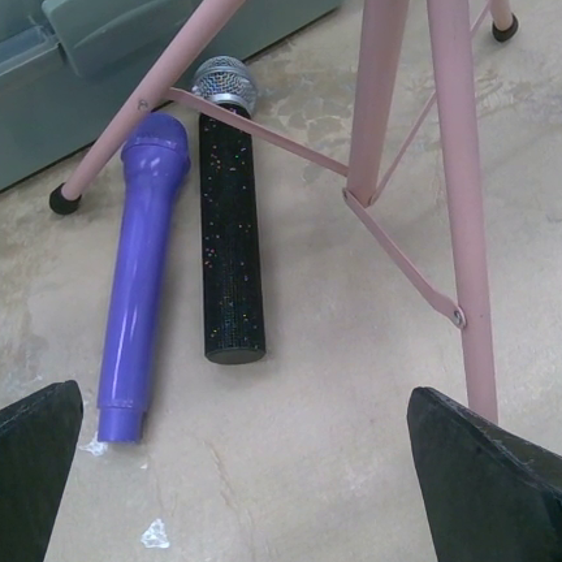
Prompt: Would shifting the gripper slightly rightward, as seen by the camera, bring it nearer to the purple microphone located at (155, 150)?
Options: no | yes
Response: no

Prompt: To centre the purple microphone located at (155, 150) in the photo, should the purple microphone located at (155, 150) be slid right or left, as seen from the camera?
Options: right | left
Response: right

